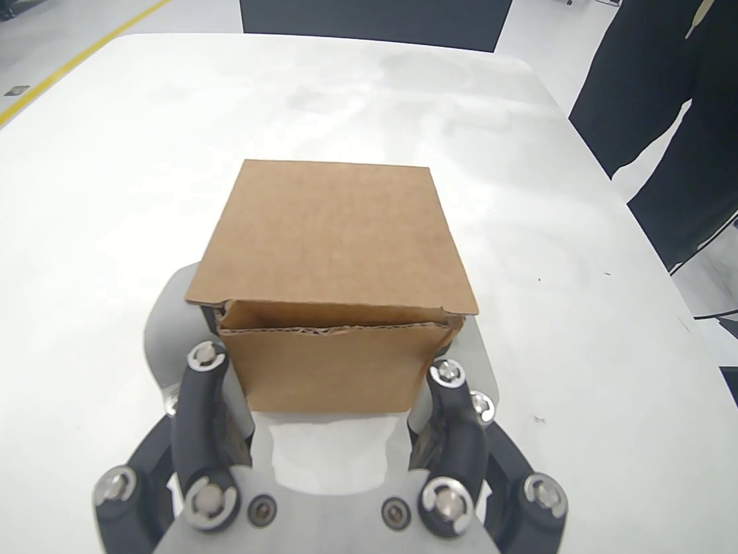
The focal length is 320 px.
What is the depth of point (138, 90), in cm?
33.5
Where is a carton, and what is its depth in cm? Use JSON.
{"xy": [340, 230], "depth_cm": 11.5}
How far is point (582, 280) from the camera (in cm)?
20.6
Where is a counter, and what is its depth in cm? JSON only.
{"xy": [47, 202], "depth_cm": 23.8}
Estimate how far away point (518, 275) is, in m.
0.207
